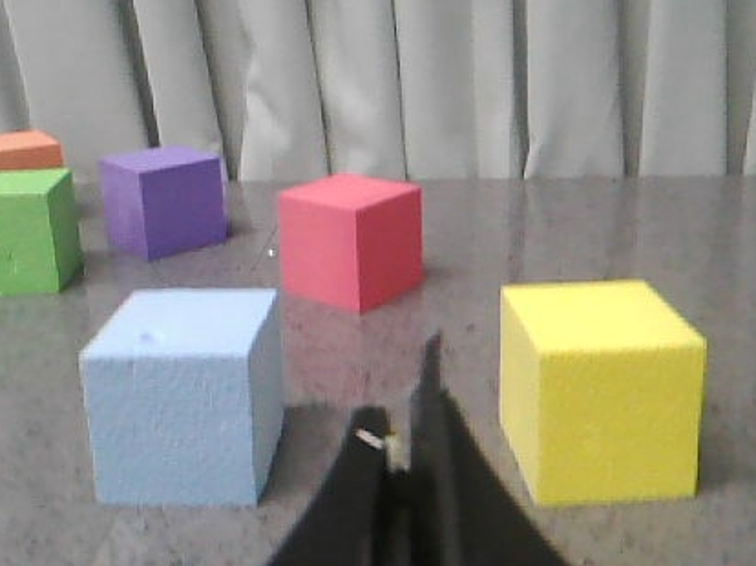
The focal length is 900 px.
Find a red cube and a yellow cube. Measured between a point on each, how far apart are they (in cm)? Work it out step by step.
Red cube: pixel (349, 229), depth ≈ 48.6 cm
Yellow cube: pixel (601, 402), depth ≈ 31.5 cm
Gap across the image ≈ 11.3 cm
Depth gap = 48.6 − 31.5 = 17.1 cm
Total distance = √(gap across the image² + depth gap²) = √(11.3² + 17.1²) = 20.5 cm
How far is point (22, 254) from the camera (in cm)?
52.8
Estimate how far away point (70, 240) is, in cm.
56.6
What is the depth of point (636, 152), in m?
0.788
